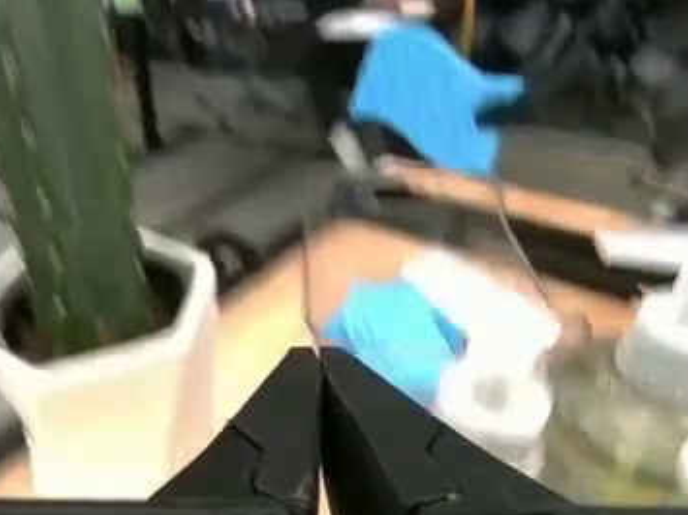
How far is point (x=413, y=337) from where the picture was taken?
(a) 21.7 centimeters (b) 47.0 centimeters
(b)
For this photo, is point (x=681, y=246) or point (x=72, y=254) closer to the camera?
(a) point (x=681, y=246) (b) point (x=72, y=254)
(a)
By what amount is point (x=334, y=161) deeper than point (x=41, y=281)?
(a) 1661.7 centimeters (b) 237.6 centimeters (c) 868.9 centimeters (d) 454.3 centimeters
(b)
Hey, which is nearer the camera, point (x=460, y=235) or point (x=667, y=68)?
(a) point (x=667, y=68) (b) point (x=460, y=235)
(a)
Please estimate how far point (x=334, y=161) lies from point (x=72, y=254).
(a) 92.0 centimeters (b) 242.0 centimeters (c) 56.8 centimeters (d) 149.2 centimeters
(b)
